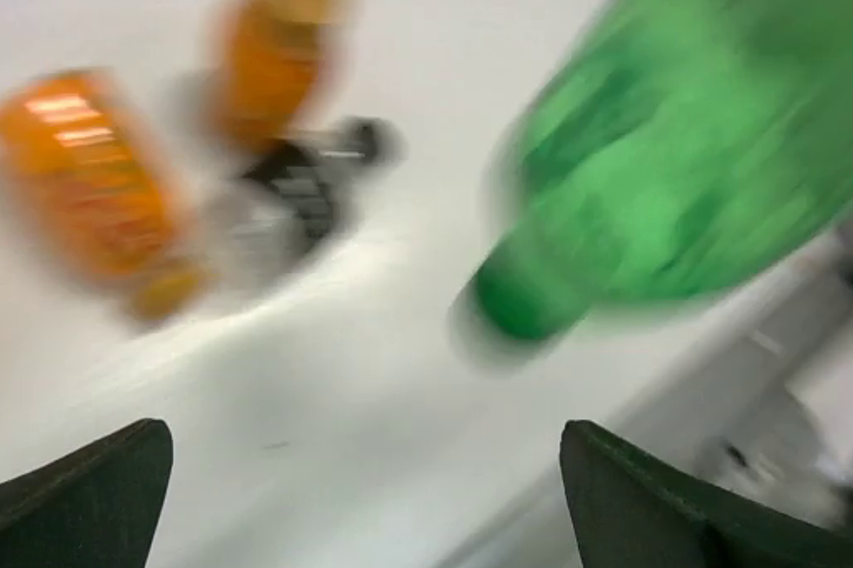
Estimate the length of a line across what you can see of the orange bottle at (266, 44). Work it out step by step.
Physical span ~ 4.8 cm
Edge pixels: (229, 23), (320, 76)
Span in pixels = sqrt((320 - 229)**2 + (76 - 23)**2) = 105 px
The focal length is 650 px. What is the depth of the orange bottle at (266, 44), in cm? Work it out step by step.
Depth = focal length * physical span / span in pixels = 650 * 4.8 / 105 = 29.7 cm
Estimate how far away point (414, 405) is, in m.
0.41
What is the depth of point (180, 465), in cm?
34.8
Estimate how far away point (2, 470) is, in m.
0.31
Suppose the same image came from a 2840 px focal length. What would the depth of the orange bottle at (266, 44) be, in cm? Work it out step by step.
Depth = focal length * physical span / span in pixels = 2840 * 4.8 / 105 = 129.8 cm
